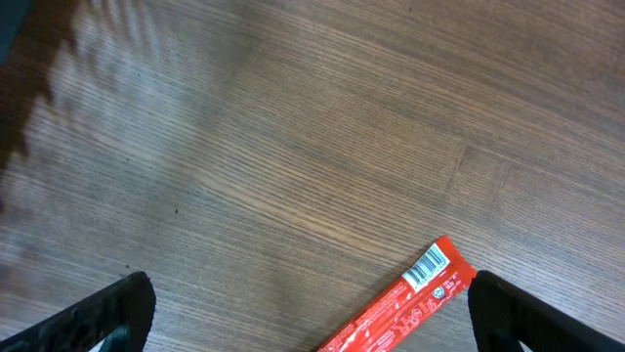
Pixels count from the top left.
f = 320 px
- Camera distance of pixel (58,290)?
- 0.194 meters
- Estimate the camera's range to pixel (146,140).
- 0.203 meters
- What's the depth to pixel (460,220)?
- 0.223 meters
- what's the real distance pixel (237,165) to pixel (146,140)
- 0.060 meters
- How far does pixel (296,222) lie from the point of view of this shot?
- 0.211 meters
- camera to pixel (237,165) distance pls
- 0.209 meters
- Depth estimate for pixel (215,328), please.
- 0.202 meters
